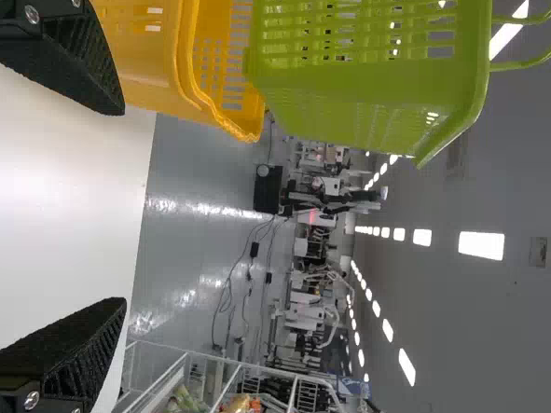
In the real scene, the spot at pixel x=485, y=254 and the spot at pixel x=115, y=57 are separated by 454cm, point to point.
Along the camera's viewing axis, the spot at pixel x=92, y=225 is 49cm out.
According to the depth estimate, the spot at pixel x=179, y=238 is 252cm from the camera.
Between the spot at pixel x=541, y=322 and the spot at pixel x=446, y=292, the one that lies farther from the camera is the spot at pixel x=446, y=292.
